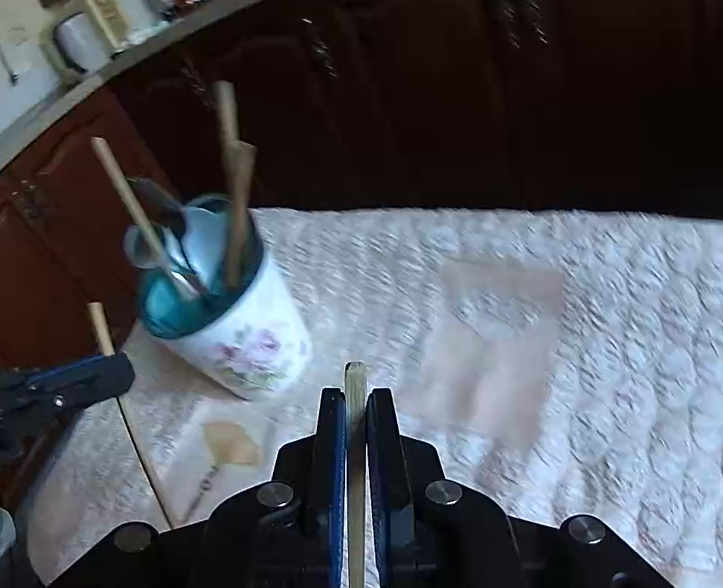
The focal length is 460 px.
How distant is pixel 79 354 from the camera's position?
3.906ft

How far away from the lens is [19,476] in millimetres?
1020

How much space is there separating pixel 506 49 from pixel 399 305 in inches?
24.07

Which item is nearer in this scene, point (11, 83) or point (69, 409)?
point (69, 409)

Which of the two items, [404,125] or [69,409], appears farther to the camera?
[404,125]

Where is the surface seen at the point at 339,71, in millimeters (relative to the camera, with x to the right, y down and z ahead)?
(-44, -471, 895)

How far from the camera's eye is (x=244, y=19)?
85.8 cm

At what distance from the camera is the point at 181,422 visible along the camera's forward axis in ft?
1.285

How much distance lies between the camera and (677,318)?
26.0 centimetres

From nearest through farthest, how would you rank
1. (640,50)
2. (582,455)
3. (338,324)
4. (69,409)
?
1. (69,409)
2. (582,455)
3. (338,324)
4. (640,50)

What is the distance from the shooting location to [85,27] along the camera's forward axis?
1.115 m

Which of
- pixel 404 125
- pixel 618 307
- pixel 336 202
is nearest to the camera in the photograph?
pixel 618 307

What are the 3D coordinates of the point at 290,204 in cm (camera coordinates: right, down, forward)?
(-20.4, -25.8, 129.5)

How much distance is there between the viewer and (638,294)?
0.915 ft

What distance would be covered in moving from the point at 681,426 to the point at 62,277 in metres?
1.395

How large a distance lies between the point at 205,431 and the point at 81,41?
141.5 centimetres

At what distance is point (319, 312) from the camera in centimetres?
42.3

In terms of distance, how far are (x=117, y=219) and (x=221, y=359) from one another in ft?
3.848

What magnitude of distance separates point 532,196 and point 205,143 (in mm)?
893

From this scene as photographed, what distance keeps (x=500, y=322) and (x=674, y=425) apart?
15.2cm

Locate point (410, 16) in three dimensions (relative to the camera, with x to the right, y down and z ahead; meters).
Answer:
(0.095, -0.516, 0.741)

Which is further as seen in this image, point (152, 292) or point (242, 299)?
point (152, 292)

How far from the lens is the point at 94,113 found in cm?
113.8
